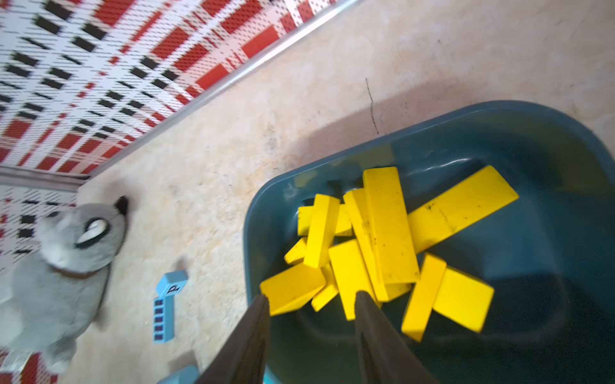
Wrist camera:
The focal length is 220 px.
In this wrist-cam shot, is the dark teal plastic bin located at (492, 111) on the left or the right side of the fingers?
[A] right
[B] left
A
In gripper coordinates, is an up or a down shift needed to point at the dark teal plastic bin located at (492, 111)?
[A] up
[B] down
A
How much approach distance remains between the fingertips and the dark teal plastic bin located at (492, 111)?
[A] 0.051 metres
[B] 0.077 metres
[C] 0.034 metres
B
